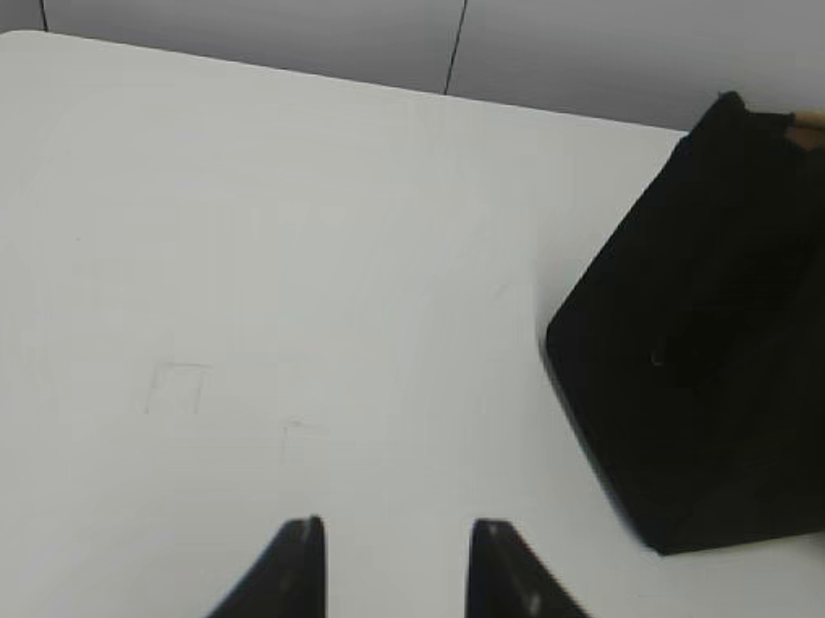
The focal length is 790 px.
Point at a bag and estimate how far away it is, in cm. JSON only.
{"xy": [735, 421], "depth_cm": 35.5}
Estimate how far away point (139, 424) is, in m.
0.395
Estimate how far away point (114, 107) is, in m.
0.588
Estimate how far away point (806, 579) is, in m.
0.415
